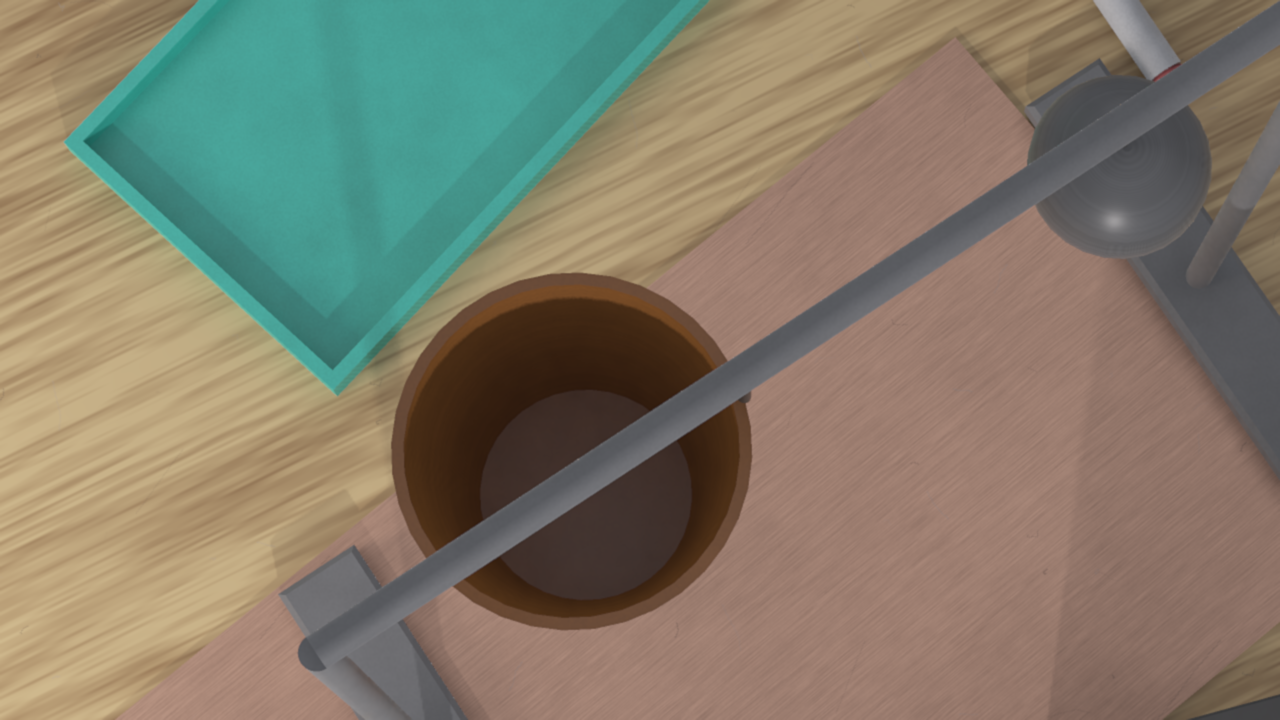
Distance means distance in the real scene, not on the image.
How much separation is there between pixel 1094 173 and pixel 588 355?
14.1 cm

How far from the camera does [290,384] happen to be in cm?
139.6

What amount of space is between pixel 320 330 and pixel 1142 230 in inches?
17.75

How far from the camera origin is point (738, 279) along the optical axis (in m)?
1.395

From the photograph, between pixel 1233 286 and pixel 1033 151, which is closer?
pixel 1033 151

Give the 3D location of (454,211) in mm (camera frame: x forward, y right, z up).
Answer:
(1401, -63, 50)

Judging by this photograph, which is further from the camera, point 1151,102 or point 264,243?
point 264,243

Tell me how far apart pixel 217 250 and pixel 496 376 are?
0.371 m

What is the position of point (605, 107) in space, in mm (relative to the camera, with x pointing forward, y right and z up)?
(1403, -12, 85)

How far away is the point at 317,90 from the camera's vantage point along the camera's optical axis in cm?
140.9

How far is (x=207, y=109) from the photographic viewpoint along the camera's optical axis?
140.9cm

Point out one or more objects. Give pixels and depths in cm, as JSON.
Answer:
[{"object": "cup", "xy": [546, 411], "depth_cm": 108.2}]

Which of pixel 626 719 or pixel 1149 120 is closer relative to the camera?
pixel 1149 120

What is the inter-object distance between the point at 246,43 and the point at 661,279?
164 mm

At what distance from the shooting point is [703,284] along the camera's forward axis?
1.395 m

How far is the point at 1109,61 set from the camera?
1.406 m

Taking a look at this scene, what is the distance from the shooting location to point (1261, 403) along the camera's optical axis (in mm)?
1371

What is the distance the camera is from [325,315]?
4.580ft
